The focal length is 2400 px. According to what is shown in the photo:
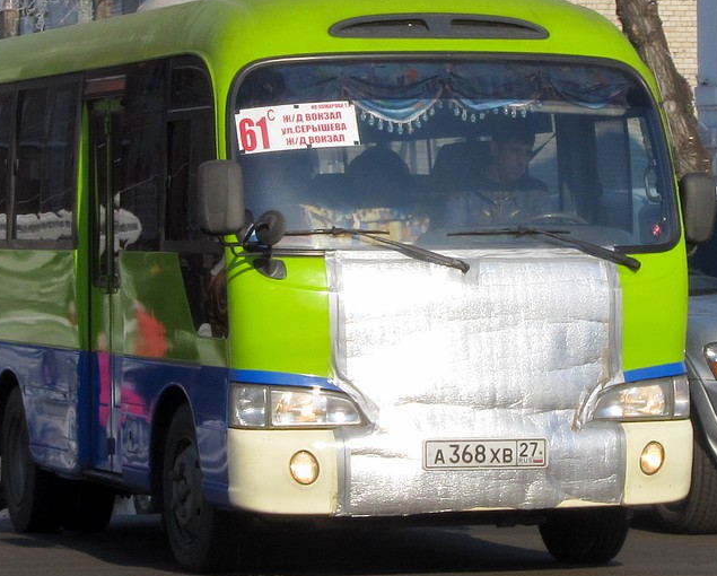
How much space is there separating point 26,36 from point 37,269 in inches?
64.1

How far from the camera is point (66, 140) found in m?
12.7

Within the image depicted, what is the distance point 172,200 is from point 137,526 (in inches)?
162

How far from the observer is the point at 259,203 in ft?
32.8

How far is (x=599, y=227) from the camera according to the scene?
10.4 metres

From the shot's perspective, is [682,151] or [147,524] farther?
[682,151]

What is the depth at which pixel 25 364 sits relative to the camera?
1343 cm

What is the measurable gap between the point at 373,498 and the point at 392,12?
2206 millimetres

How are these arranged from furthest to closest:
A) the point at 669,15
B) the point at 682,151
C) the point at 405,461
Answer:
the point at 669,15
the point at 682,151
the point at 405,461

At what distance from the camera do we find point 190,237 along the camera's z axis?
34.6 feet

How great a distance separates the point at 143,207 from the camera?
11293 millimetres

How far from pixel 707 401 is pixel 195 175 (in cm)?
320

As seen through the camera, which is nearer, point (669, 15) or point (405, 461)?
point (405, 461)

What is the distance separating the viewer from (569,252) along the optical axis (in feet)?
33.5

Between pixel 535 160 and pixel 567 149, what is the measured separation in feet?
0.51

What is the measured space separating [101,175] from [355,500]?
3.00 meters

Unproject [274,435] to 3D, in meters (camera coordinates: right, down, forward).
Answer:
(-0.34, 0.60, 9.81)

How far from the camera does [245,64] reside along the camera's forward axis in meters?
10.2

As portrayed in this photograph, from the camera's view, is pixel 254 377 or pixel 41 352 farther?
pixel 41 352

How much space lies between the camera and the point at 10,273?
13.6m

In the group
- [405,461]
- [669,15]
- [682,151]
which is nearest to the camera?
[405,461]

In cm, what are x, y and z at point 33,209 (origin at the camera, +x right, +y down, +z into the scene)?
(-178, -43, 1315)

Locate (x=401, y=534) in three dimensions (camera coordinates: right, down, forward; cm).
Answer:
(23, 132, 1295)
